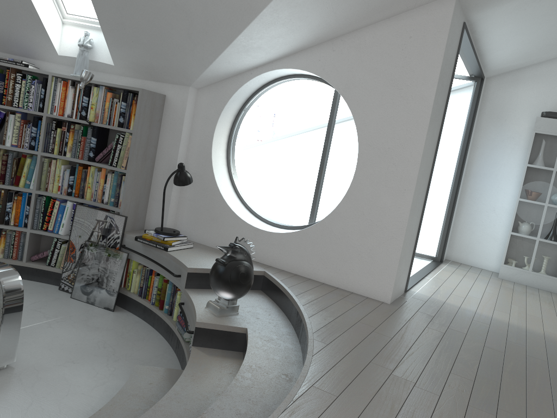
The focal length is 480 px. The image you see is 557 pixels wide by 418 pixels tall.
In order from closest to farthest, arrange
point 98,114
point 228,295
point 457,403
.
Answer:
point 457,403 < point 228,295 < point 98,114

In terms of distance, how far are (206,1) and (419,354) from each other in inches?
111

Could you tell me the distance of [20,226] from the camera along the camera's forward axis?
4765 mm

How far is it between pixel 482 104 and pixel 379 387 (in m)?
5.00

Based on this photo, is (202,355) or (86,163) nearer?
(202,355)

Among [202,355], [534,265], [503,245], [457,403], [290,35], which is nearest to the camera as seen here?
[457,403]

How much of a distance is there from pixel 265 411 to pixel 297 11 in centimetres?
263

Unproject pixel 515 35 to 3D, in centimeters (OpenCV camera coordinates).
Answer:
(238, -160, 483)

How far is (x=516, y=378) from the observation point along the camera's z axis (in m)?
2.83

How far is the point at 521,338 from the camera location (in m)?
3.62

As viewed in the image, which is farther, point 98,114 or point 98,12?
point 98,114

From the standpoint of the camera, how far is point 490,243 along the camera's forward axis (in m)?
6.30

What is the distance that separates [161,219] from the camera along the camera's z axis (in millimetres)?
4315

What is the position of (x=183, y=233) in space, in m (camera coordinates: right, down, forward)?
(-0.95, 0.39, 4.82)

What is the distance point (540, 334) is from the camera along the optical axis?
3825 mm

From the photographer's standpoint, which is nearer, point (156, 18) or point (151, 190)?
point (156, 18)

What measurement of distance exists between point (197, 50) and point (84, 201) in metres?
1.86

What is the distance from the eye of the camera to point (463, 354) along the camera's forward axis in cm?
305

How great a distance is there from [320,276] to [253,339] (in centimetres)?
118

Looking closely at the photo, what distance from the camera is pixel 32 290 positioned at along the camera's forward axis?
4.56 m

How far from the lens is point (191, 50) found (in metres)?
4.11

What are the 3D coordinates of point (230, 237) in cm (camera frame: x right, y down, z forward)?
(-45, 40, 456)

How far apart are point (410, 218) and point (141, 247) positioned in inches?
94.8
